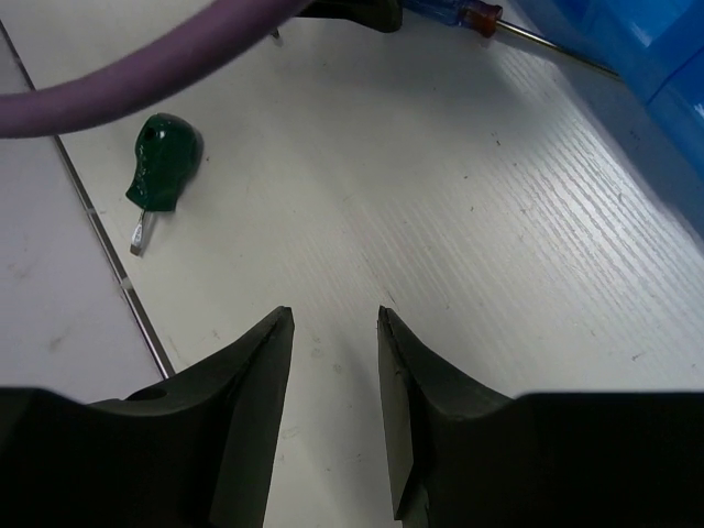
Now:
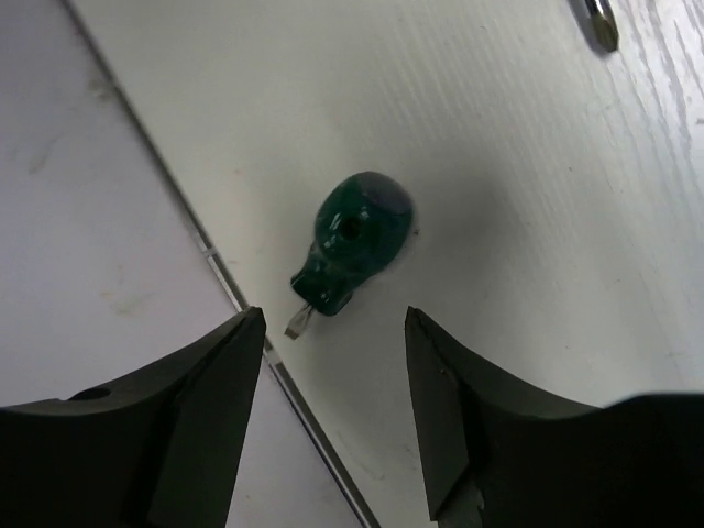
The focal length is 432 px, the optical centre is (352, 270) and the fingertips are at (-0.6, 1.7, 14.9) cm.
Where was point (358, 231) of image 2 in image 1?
[153, 134]
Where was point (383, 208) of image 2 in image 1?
[170, 123]
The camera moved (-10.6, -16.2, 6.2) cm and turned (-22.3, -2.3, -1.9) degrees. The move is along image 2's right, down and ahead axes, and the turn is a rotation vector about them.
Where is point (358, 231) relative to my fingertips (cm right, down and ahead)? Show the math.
In image 1: (153, 134)
Lens distortion: small
With the camera's turn undone = (153, 134) rotated by (22.3, 2.3, 1.9) degrees = (138, -93)
Shift in y = -93 - 231 = -324 px
Pixels from centre = -93 - 270 = -363 px
Depth = (focal length * move down - pixels from centre * move ahead) / shift = (432 * (-16.2) - (-363) * 6.2) / (-324) = (-6998.4 - (-2250.6)) / (-324) = -4747.8 / (-324) = 14.7 cm
Right of the camera = (x - centre x) * depth / focal length = (358 - 352) * 14.7 / 432 = 0.2 cm
Down from the camera = (y - centre y) * depth / focal length = (231 - 270) * 14.7 / 432 = -1.3 cm
Offset = (right, down, depth) - fingertips = (0.2, -1.3, 14.7) - (-0.6, 1.7, 14.9) = (0.8, -3.0, -0.2) cm
Between the fingers? no
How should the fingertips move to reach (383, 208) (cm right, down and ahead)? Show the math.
In image 1: (170, 123)
Lens distortion: small
With the camera's turn undone = (170, 123) rotated by (22.3, 2.3, 1.9) degrees = (156, -109)
Shift in y = -109 - 208 = -317 px
Pixels from centre = -109 - 270 = -379 px
Depth = (focal length * move down - pixels from centre * move ahead) / shift = (432 * (-16.2) - (-379) * 6.2) / (-317) = (-6998.4 - (-2349.8)) / (-317) = -4648.6 / (-317) = 14.7 cm
Right of the camera = (x - centre x) * depth / focal length = (383 - 352) * 14.7 / 432 = 1.1 cm
Down from the camera = (y - centre y) * depth / focal length = (208 - 270) * 14.7 / 432 = -2.1 cm
Offset = (right, down, depth) - fingertips = (1.1, -2.1, 14.7) - (-0.6, 1.7, 14.9) = (1.7, -3.8, -0.2) cm
Between the fingers? no
